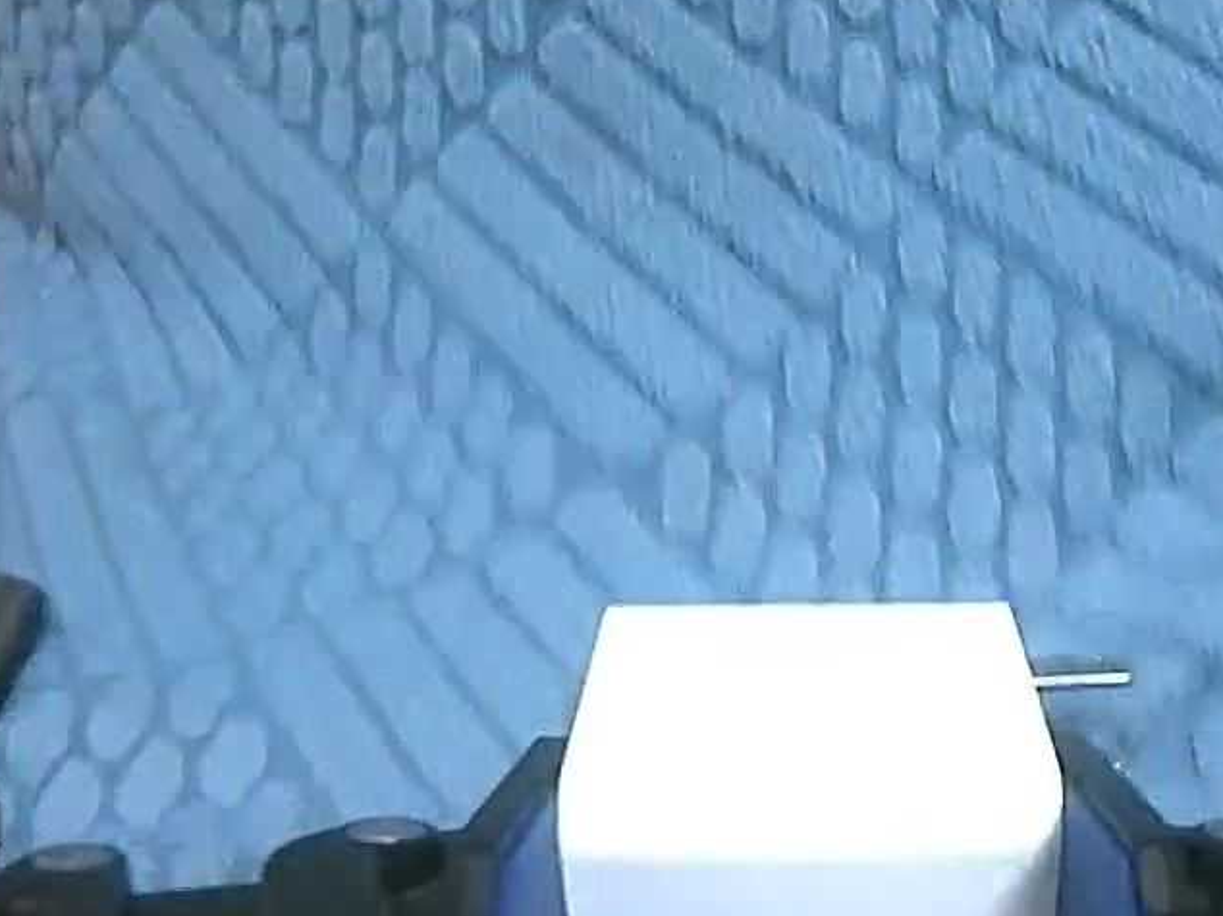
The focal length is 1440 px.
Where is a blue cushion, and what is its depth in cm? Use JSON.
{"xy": [780, 6], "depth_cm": 23.4}
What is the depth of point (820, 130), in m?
0.238
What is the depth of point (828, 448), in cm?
23.2
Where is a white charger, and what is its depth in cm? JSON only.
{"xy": [809, 828], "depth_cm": 12.0}
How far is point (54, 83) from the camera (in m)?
0.262
